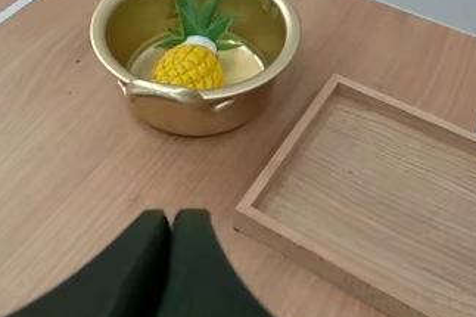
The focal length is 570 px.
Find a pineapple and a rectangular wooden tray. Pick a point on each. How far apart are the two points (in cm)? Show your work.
Pineapple: pixel (190, 65), depth ≈ 44.4 cm
Rectangular wooden tray: pixel (383, 198), depth ≈ 42.0 cm
Gap in the image plane ≈ 17.4 cm
Depth gap = 44.4 - 42.0 = 2.4 cm
Straight-line distance = √(gap in the image plane² + depth gap²) = √(17.4² + 2.4²) = 17.6 cm
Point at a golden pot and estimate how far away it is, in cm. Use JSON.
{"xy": [134, 15], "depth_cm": 50.3}
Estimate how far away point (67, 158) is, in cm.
44.5
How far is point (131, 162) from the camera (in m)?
0.445
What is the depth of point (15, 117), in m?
0.473
